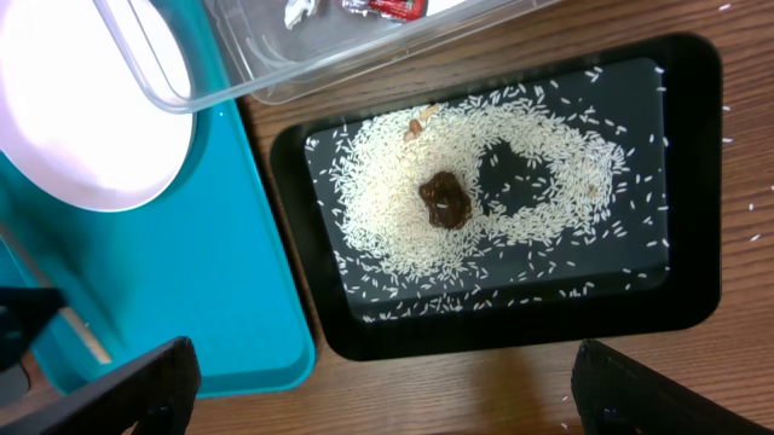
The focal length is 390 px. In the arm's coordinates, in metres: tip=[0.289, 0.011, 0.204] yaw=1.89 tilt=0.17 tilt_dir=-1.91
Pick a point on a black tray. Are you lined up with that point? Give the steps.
Black tray: pixel (675, 301)
Spot straight below the gripper: (423, 175)
Offset right in the picture: about 0.187 m
Offset up in the picture: about -0.085 m
Picture right, in the arm's axes = (cos(yaw), sin(yaw)) = (cos(1.89), sin(1.89)) = (-0.314, 0.949)
Picture up, in the arm's axes = (-sin(yaw), cos(yaw)) = (-0.949, -0.314)
Move = offset right * picture right + offset up * picture up = 0.187 * (-0.314, 0.949) + (-0.085) * (-0.949, -0.314) = (0.022, 0.204) m
Goal = tip + move = (0.289, 0.011) + (0.022, 0.204) = (0.311, 0.215) m
Distance to move = sqrt(0.022^2 + 0.204^2) = 0.205 m
Lined up (within 0.02 m)? 0.205 >= 0.02, so no
